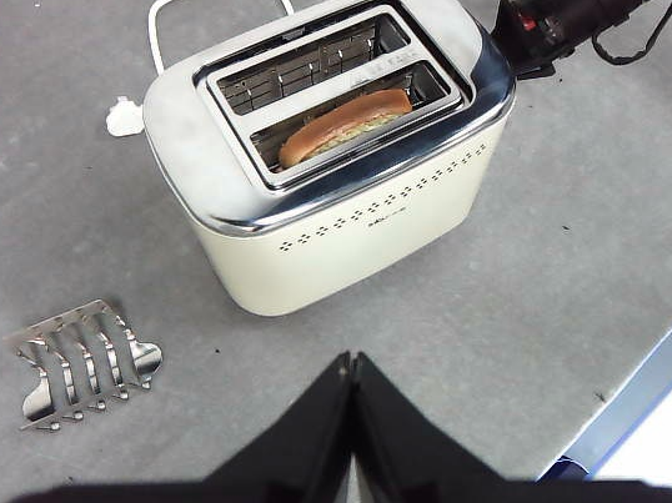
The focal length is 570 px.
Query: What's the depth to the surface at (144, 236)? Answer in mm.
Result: approx. 550 mm
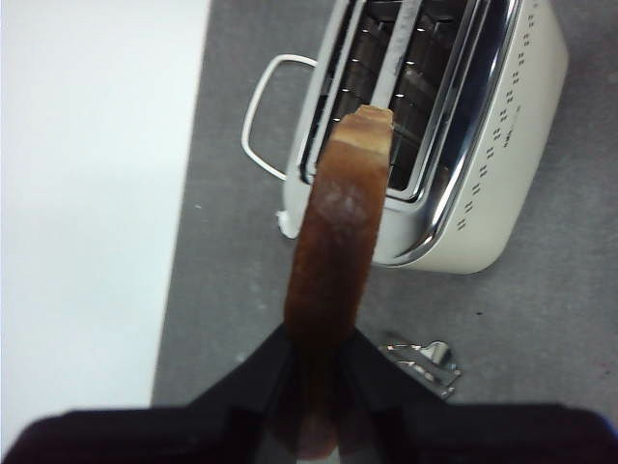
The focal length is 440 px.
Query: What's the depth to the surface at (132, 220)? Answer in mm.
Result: approx. 709 mm
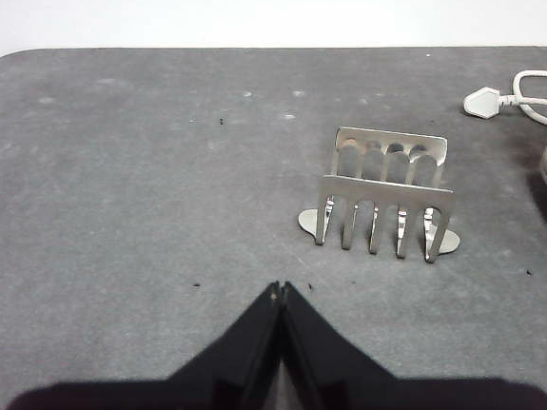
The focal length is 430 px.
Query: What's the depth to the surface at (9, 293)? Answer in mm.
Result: approx. 268 mm
